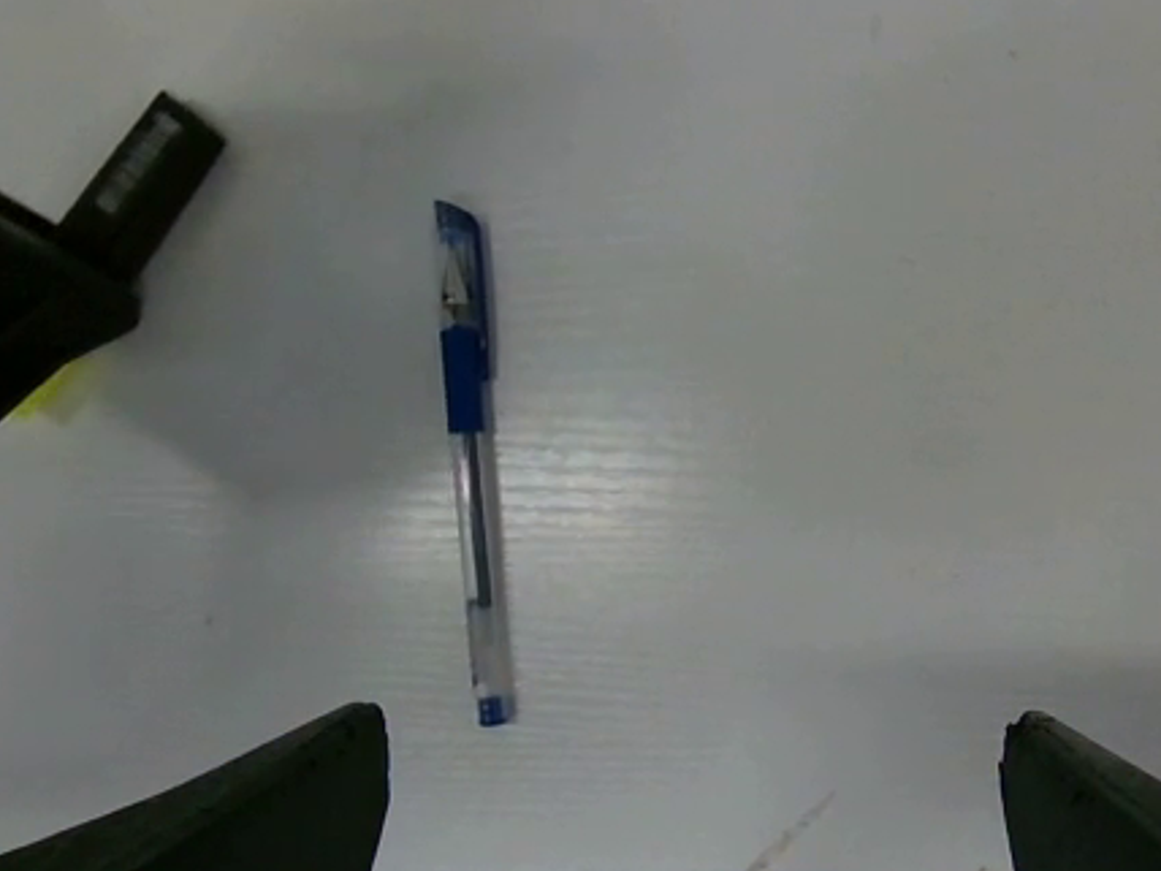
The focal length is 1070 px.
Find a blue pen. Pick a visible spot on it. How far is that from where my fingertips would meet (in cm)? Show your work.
Where the fingertips would meet: at (690, 731), depth ≈ 14.9 cm
Blue pen: at (457, 229), depth ≈ 29.7 cm
Ahead = object depth − fingertip depth = 29.7 − 14.9 = 14.8 cm
Right of the fingertips ≈ -7.1 cm
Down from the fingertips ≈ -12.1 cm
Distance = √(ahead² + right² + down²) = √(14.8² + (-7.1)² + (-12.1)²) = 20.4 cm
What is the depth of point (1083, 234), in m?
0.280
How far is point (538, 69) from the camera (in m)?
0.297
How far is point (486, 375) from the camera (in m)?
0.302
